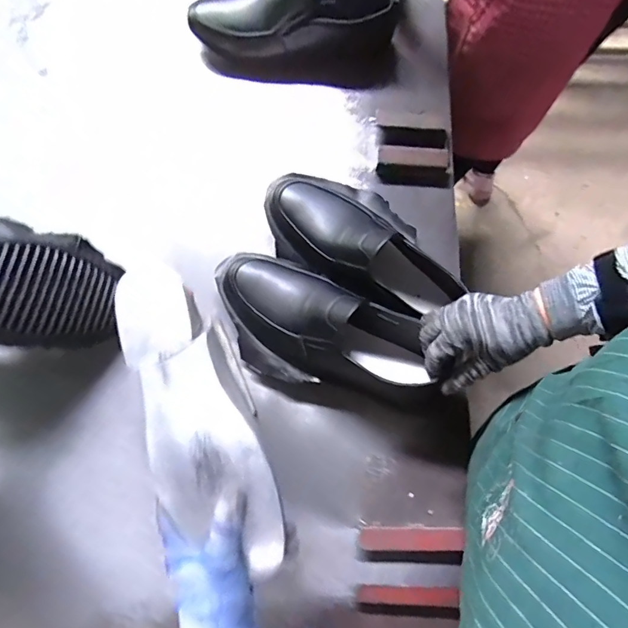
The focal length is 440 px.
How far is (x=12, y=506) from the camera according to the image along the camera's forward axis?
53.3 centimetres

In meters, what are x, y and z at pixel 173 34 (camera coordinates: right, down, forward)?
(-0.220, -0.439, 0.712)

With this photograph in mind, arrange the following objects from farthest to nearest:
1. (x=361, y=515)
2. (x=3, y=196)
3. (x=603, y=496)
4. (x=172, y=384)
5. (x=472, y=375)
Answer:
1. (x=3, y=196)
2. (x=361, y=515)
3. (x=472, y=375)
4. (x=172, y=384)
5. (x=603, y=496)

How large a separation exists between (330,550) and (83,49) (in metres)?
0.801

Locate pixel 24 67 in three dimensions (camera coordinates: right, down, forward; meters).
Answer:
(-0.428, -0.364, 0.675)

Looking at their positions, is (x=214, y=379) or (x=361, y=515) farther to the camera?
(x=361, y=515)

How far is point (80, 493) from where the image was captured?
21.15 inches

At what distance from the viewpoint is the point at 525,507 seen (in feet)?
0.780

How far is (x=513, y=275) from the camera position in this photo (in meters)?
1.420

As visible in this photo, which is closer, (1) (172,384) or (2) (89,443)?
(1) (172,384)

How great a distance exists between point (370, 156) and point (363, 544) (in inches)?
20.59

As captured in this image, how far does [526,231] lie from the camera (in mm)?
1451

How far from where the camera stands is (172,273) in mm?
610

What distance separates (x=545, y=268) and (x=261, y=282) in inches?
47.69

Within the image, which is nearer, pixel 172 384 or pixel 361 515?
pixel 172 384

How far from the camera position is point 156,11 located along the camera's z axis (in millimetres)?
716

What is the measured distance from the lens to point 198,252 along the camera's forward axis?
0.640m

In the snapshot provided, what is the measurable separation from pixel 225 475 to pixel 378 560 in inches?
10.34

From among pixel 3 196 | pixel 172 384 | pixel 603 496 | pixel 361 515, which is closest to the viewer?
pixel 603 496

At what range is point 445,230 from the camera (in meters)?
0.626

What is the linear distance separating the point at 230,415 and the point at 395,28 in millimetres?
632

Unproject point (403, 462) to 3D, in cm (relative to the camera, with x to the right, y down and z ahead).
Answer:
(11.3, 18.7, 54.2)

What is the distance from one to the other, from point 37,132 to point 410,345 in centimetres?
62.4
